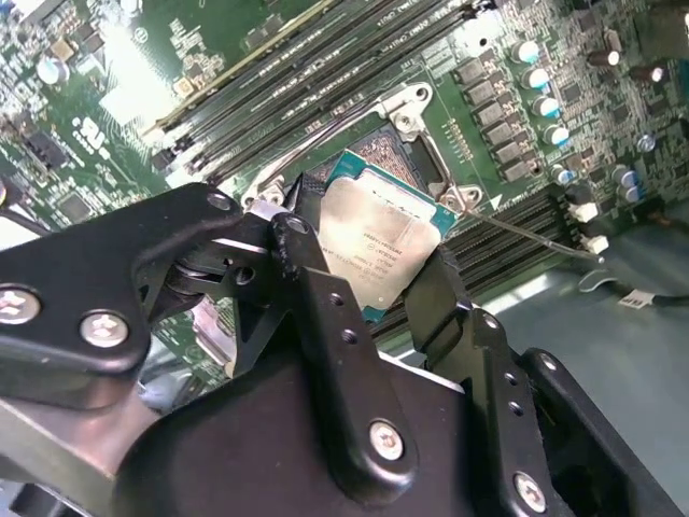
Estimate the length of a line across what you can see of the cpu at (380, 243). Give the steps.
Real size ≈ 4.4 cm
Edge pixels: (321, 198), (418, 272)
Size in the image = √((418 − 321)² + (272 − 198)²) = 122 px
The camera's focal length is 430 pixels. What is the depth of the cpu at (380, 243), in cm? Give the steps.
Distance = focal length × real size ÷ size in the image = 430 × 4.4 ÷ 122 = 15.5 cm
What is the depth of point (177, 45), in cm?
17.8
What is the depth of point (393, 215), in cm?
14.2
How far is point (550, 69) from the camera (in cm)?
18.7
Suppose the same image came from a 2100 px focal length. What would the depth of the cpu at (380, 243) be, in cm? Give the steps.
Distance = focal length × real size ÷ size in the image = 2100 × 4.4 ÷ 122 = 75.7 cm
